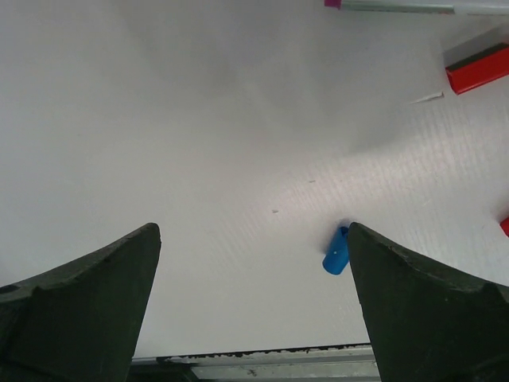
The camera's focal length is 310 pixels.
Operator: Looking down from my wrist, is the blue cap at x=336, y=253 off to my left?
Robot: No
Operator: Where along the depth axis is the blue cap at x=336, y=253, counting from the camera?
Robot: 209 mm
